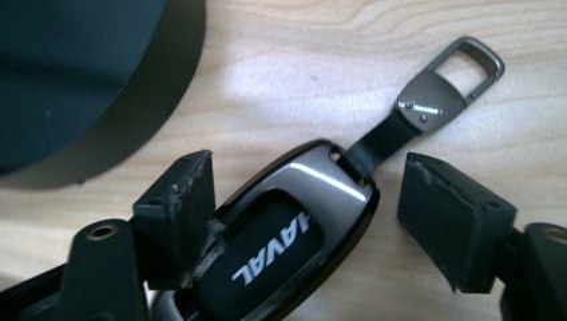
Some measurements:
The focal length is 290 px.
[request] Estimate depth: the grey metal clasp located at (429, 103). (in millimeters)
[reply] Depth: 102 millimeters.
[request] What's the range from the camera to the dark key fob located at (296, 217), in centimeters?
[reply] Close to 9.2 centimeters.
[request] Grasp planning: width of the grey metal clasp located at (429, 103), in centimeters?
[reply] Approximately 2.1 centimeters.
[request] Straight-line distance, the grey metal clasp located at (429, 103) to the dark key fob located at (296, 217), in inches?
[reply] approx 2.4 inches
